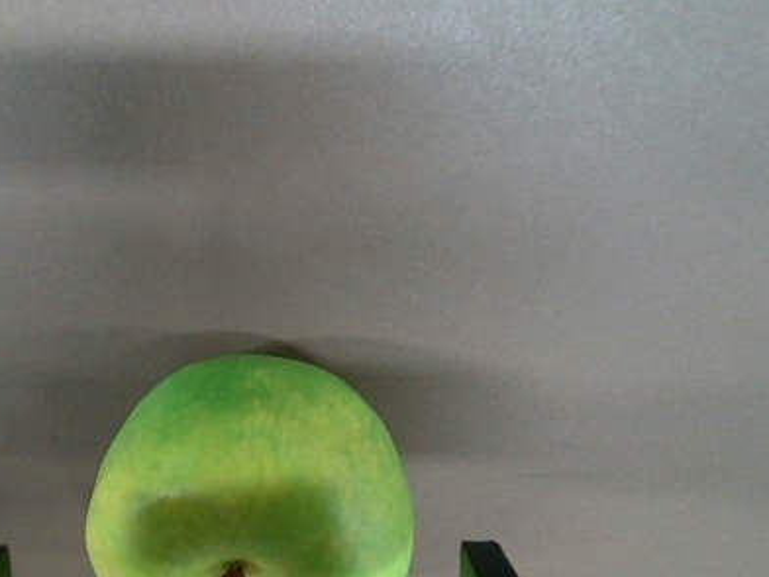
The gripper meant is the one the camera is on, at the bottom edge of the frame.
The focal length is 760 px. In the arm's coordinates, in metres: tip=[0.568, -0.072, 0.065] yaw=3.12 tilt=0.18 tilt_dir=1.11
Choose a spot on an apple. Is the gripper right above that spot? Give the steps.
Apple: pixel (248, 526)
Spot straight below the gripper: (239, 549)
Error right in the picture ≈ 0.002 m
Error up in the picture ≈ 0.005 m
Picture right, in the arm's axes = (cos(yaw), sin(yaw)) = (cos(3.12), sin(3.12)) = (-1.000, 0.022)
Picture up, in the arm's axes = (-sin(yaw), cos(yaw)) = (-0.022, -1.000)
Move = error right × picture right + error up × picture up = 0.002 × (-1.000, 0.022) + 0.005 × (-0.022, -1.000) = (-0.002, -0.005) m
Goal = tip + move = (0.568, -0.072) + (-0.002, -0.005) = (0.566, -0.077) m
Distance to move = √((-0.002)² + (-0.005)²) = 0.005 m
Lined up (within 0.02 m)? 0.005 < 0.02, so yes
